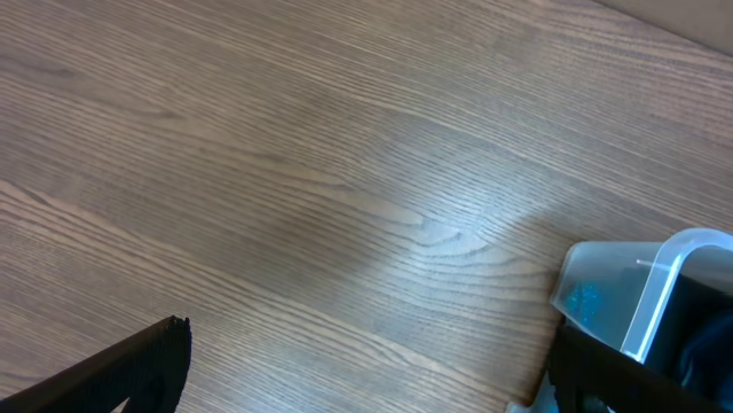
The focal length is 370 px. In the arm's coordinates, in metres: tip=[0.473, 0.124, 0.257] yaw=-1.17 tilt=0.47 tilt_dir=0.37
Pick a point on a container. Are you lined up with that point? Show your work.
Container: at (641, 288)
Going straight down, the gripper lands at: (362, 247)
Error right in the picture ≈ 0.174 m
Error up in the picture ≈ -0.013 m
Picture right, in the arm's axes = (cos(yaw), sin(yaw)) = (cos(-1.17), sin(-1.17)) = (0.390, -0.921)
Picture up, in the arm's axes = (-sin(yaw), cos(yaw)) = (0.921, 0.390)
Move = error right * picture right + error up * picture up = 0.174 * (0.390, -0.921) + (-0.013) * (0.921, 0.390) = (0.056, -0.165) m
Goal = tip + move = (0.473, 0.124) + (0.056, -0.165) = (0.529, -0.041) m
Distance to move = sqrt(0.056^2 + (-0.165)^2) = 0.174 m
Lined up (within 0.02 m)? 0.174 >= 0.02, so no
